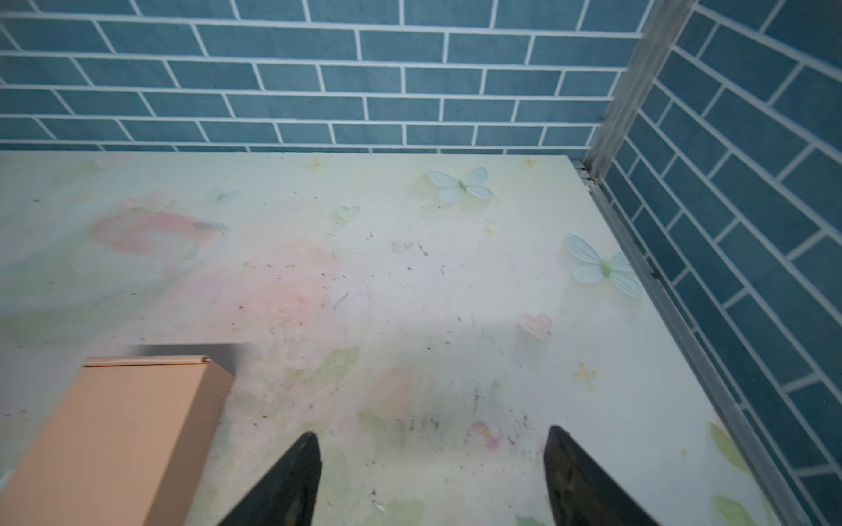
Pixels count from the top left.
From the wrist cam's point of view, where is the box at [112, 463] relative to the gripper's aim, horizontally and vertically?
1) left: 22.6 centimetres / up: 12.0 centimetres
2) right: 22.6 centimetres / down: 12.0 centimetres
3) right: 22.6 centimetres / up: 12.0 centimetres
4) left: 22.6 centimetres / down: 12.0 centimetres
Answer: 4
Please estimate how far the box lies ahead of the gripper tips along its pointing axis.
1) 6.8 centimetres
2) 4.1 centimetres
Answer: 1
